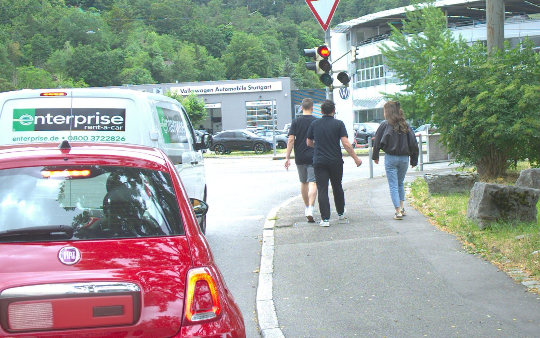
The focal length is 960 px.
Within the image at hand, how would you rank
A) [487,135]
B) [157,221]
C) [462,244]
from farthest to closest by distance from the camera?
[487,135], [462,244], [157,221]

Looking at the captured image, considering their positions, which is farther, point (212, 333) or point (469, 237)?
point (469, 237)

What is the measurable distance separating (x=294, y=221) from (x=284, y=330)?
6967mm

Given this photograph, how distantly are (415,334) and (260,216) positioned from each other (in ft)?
32.1

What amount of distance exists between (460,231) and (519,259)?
2005mm

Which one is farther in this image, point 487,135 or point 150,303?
point 487,135

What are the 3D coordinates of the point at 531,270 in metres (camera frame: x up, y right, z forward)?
(-0.98, 2.48, 9.08)

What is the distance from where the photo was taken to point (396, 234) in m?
12.0

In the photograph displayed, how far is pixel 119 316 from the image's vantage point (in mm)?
4108

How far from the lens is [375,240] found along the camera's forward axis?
38.6 ft

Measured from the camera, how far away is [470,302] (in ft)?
25.9

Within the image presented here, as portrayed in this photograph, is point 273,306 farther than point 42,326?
Yes

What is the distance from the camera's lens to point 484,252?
400 inches

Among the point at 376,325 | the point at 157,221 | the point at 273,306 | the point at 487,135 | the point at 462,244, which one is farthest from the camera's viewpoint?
the point at 487,135

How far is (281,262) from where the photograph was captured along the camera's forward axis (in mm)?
10587

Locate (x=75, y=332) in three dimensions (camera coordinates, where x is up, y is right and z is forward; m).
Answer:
(-0.70, -0.82, 4.10)

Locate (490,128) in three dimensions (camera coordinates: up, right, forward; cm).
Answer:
(67, 410, 1776)

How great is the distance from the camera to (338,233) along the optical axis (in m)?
12.5

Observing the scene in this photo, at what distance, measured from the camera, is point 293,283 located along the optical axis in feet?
30.2

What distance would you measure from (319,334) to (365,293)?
147 centimetres

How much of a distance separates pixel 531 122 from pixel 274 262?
854cm

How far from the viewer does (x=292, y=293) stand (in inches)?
340

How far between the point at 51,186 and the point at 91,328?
0.73 m
